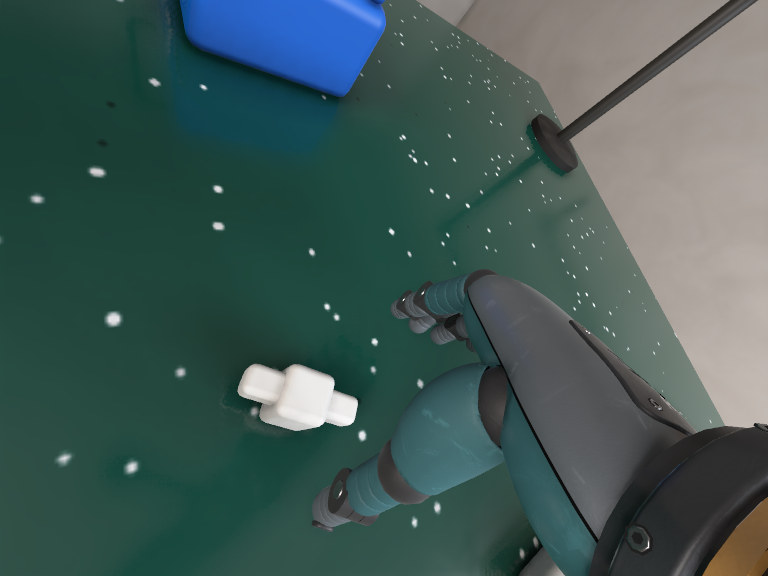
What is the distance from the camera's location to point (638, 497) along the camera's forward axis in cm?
5.6

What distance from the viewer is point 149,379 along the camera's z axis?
0.168 metres

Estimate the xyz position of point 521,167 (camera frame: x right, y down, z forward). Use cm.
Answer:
(23.7, -20.8, 57.3)

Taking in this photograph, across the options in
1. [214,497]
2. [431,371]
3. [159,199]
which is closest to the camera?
[214,497]

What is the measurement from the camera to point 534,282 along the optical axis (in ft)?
1.435

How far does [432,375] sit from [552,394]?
0.204 meters

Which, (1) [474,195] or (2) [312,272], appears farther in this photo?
(1) [474,195]

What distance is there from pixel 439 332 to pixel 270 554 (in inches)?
5.98

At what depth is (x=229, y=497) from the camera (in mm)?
168

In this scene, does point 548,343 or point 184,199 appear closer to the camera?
point 548,343

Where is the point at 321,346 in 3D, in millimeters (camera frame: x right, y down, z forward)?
(-43, 40, 229)

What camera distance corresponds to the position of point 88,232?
0.178 metres

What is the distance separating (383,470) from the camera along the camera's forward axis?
114mm

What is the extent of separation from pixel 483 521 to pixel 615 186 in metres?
2.369

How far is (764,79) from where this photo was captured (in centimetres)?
154.9

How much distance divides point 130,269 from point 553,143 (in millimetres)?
743

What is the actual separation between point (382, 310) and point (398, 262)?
5.5cm

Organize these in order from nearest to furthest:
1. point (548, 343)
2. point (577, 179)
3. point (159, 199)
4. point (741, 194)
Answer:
point (548, 343) → point (159, 199) → point (577, 179) → point (741, 194)

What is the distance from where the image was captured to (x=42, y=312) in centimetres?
15.6

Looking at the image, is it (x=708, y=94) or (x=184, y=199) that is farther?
(x=708, y=94)

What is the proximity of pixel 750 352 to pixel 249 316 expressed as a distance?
2.385 metres

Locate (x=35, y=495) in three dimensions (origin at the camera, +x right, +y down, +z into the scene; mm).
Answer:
(-140, 83, 133)

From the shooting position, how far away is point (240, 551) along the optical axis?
162 mm
